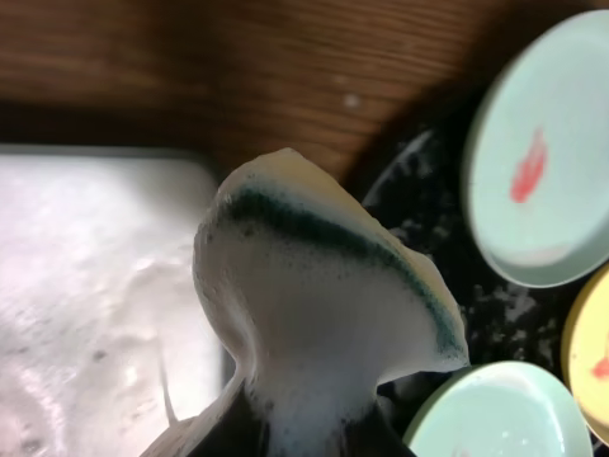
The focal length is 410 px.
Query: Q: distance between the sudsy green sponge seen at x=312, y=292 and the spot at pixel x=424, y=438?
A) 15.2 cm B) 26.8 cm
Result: B
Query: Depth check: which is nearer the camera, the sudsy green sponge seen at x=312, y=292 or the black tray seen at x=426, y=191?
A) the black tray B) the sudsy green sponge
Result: B
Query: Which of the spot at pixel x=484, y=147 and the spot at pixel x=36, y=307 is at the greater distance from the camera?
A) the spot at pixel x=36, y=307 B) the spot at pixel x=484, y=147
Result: B
